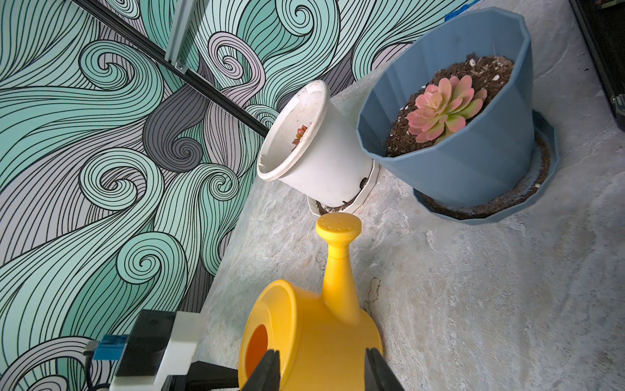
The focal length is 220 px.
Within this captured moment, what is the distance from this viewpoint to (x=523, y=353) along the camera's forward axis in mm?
171

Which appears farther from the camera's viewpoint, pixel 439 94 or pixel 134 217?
pixel 134 217

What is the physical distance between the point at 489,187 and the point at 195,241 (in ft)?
2.46

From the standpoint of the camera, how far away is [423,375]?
8.36 inches

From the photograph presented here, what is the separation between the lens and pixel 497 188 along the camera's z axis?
19.8cm

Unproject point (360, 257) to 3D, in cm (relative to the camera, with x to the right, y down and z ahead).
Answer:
(5.9, 8.5, 31.0)

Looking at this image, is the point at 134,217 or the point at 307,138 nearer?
the point at 307,138

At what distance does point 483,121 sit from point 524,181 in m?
0.11

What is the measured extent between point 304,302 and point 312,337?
2.7 cm

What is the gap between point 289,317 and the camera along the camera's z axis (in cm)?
19.4

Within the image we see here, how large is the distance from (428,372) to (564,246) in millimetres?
155

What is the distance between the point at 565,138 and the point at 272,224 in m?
0.48

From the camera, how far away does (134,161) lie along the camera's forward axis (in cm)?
61.0

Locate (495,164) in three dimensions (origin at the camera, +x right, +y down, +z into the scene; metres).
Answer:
(0.139, -0.021, 0.172)

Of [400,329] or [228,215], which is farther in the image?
[228,215]

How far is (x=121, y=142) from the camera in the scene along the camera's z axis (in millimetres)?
595

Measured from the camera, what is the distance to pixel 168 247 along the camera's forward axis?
646 millimetres

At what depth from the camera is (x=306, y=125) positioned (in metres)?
0.37

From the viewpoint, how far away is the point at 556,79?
0.21 meters

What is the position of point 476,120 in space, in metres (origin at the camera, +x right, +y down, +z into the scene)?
(0.099, -0.042, 0.138)

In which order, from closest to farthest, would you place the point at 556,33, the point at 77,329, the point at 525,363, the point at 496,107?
the point at 496,107
the point at 525,363
the point at 556,33
the point at 77,329

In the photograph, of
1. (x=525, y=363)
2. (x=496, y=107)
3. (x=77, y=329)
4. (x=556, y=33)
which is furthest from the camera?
(x=77, y=329)

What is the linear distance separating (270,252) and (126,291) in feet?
1.43
